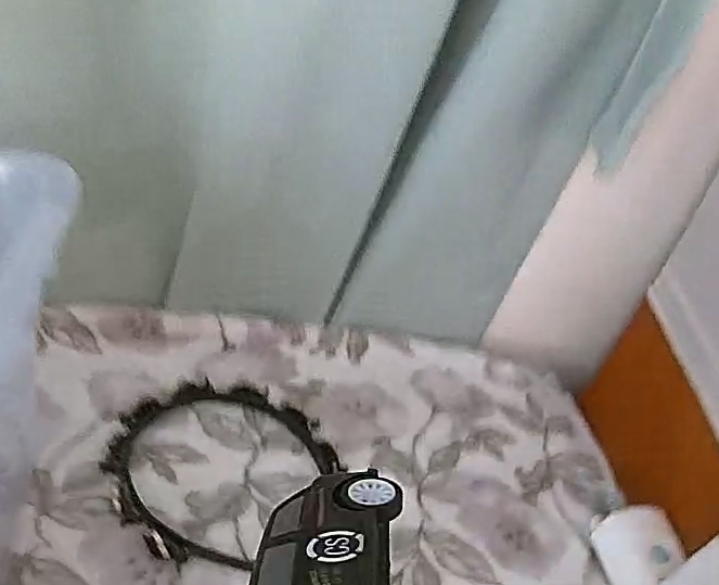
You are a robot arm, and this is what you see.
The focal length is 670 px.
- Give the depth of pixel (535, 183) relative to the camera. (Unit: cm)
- ~44.2 centimeters
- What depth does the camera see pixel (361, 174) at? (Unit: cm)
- ~38.7 centimeters
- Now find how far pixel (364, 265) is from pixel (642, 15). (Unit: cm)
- ~24.4 centimeters
